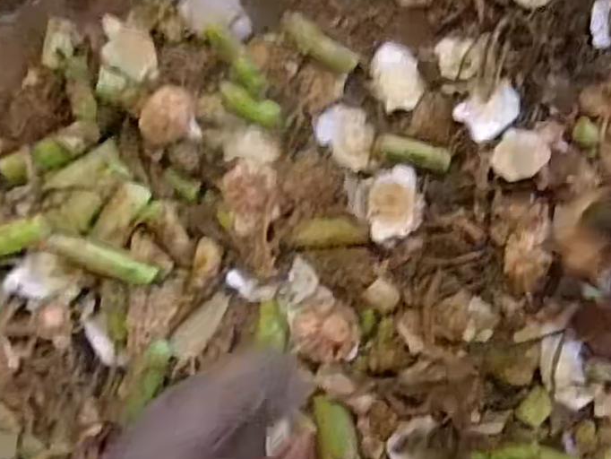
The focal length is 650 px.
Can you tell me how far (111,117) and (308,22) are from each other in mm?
139

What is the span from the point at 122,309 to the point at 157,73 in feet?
0.482

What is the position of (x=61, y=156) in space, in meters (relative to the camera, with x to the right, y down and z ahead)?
(-0.146, -0.045, 0.456)

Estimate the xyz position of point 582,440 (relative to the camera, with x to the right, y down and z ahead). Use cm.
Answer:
(18.7, 14.4, 41.1)

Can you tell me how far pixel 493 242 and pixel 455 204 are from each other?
0.036 metres

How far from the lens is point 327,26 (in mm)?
445

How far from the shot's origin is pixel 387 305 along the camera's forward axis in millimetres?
420

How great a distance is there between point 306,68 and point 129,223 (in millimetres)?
149

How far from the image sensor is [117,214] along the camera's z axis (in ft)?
1.443

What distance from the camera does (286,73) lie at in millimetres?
439

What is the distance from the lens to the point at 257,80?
1.418 ft

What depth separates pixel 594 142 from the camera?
416 mm

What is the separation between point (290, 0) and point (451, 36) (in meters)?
0.109

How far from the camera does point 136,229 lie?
0.442 meters

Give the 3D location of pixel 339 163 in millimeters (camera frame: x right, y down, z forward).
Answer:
(25, -42, 431)

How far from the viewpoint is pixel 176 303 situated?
0.434 meters

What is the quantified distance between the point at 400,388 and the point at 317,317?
71 mm

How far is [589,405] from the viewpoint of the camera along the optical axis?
0.418 metres
